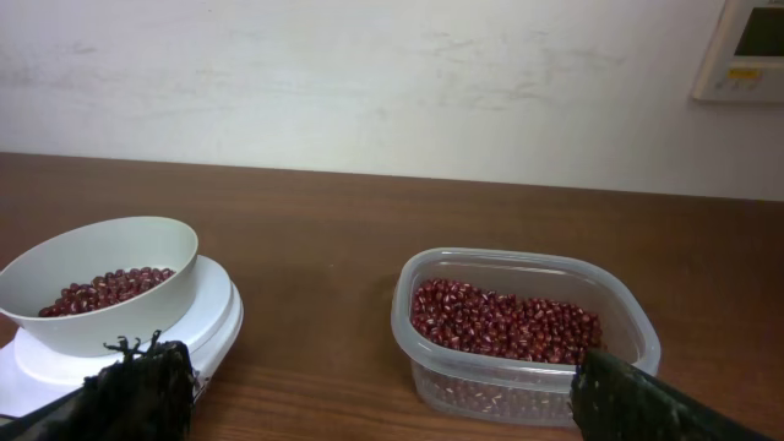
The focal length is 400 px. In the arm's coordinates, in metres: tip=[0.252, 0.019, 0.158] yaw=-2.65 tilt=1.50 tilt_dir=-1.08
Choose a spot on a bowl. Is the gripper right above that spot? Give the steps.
Bowl: at (112, 262)
Going straight down, the gripper lands: below the picture
Error right in the picture: about -0.227 m
Error up in the picture: about 0.199 m
Picture right, in the arm's axes = (cos(yaw), sin(yaw)) = (cos(-2.65), sin(-2.65)) = (-0.882, -0.472)
Picture up, in the arm's axes = (-sin(yaw), cos(yaw)) = (0.472, -0.882)
Move = error right * picture right + error up * picture up = -0.227 * (-0.882, -0.472) + 0.199 * (0.472, -0.882) = (0.294, -0.068) m
Goal = tip + move = (0.252, 0.019) + (0.294, -0.068) = (0.546, -0.049) m
Length of the move = sqrt(0.294^2 + (-0.068)^2) = 0.302 m
Lined up (within 0.02 m)? 0.302 >= 0.02, so no
